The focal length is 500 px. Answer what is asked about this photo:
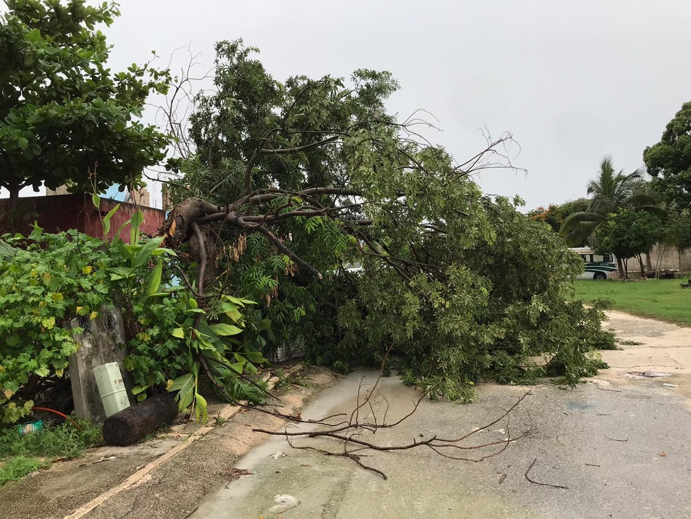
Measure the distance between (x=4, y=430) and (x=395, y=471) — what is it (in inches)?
124

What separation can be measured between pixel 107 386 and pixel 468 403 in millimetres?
3560

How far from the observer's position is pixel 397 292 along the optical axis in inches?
246

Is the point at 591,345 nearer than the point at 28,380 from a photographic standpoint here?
No

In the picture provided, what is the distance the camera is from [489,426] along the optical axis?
15.1 ft

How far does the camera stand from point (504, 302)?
6953mm

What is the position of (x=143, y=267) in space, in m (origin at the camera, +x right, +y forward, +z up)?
(-2.04, 5.05, -0.08)

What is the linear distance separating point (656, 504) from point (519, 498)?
0.79 metres

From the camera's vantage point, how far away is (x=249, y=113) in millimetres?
7812

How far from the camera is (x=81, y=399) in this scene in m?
4.28

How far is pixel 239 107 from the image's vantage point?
308 inches

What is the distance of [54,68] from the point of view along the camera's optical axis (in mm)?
5398

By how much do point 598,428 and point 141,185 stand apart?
6353mm

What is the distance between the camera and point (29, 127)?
205 inches

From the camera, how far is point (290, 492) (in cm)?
338

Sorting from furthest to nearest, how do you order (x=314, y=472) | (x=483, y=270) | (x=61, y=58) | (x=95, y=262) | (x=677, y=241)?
(x=677, y=241) > (x=483, y=270) > (x=61, y=58) > (x=95, y=262) > (x=314, y=472)

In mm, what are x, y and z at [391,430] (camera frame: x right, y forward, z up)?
(428, 4641, -1583)

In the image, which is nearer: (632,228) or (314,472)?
(314,472)

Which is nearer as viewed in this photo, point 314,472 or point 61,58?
point 314,472

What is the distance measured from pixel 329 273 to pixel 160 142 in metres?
2.82

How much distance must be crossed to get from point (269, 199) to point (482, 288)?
3.11 metres

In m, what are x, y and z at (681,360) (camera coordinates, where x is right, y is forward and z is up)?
(4.59, 6.84, -1.38)

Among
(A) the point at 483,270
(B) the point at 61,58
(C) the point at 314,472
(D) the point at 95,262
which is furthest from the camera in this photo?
(A) the point at 483,270
